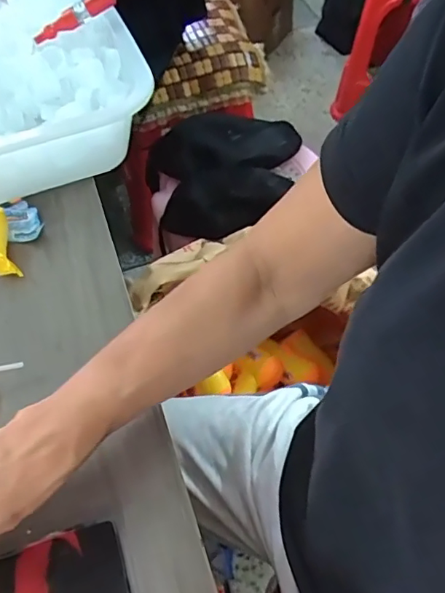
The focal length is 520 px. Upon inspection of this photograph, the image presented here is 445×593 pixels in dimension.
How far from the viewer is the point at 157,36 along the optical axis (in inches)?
40.36

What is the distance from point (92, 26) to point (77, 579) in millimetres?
484

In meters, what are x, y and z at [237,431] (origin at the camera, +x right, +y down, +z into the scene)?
(0.014, 0.131, 0.506)

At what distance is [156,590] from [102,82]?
0.43m

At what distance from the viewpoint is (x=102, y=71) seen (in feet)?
1.62

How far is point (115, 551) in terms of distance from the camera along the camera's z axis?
326 mm

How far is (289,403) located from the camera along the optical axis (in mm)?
532

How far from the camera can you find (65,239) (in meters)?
0.48

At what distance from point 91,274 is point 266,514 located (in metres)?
0.26

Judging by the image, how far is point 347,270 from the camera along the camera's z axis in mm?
336

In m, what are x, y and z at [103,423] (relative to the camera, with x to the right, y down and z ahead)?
(-0.073, 0.077, 0.313)

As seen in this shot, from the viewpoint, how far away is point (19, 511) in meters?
0.29

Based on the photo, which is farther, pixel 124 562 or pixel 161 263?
pixel 161 263

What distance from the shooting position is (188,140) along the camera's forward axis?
0.92 meters

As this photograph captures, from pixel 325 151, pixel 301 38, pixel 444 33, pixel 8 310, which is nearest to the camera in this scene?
pixel 444 33

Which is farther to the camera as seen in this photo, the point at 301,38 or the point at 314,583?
the point at 301,38

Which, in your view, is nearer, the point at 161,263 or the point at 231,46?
the point at 161,263

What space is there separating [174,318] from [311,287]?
0.304 ft

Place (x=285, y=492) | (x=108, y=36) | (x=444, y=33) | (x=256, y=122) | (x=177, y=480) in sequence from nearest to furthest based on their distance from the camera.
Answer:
(x=444, y=33), (x=177, y=480), (x=285, y=492), (x=108, y=36), (x=256, y=122)

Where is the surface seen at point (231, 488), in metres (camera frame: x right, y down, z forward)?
(0.009, 0.182, 0.491)

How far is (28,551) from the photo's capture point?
0.32 meters

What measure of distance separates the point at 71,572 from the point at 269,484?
19.2 centimetres

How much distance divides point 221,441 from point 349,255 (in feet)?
0.85
